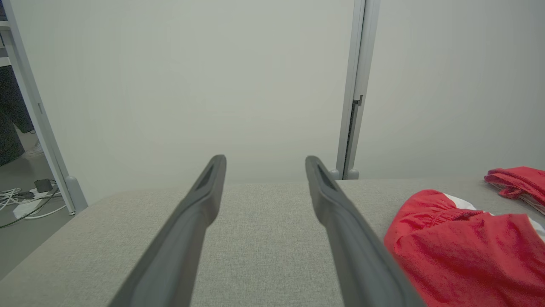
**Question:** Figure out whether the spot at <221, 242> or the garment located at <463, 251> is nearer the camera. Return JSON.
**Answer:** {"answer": "garment located at <463, 251>"}

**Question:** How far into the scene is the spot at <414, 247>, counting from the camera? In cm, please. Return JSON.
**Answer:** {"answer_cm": 21.5}

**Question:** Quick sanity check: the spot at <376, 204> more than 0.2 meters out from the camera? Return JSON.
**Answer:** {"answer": true}

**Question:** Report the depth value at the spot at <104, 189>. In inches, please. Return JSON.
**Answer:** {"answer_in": 30.2}

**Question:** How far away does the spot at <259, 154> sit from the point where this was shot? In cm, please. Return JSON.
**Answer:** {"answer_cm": 72.3}

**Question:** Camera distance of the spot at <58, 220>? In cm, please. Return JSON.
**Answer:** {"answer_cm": 93.5}

